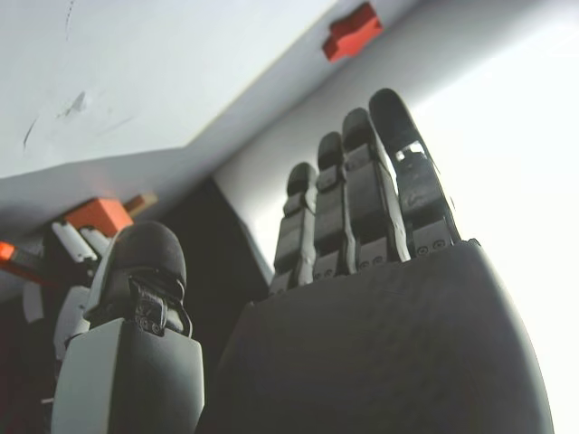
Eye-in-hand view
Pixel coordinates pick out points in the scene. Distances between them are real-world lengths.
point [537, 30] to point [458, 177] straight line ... 17.6 cm
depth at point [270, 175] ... 51.1 cm
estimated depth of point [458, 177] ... 40.3 cm
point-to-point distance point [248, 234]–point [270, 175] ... 13.8 cm
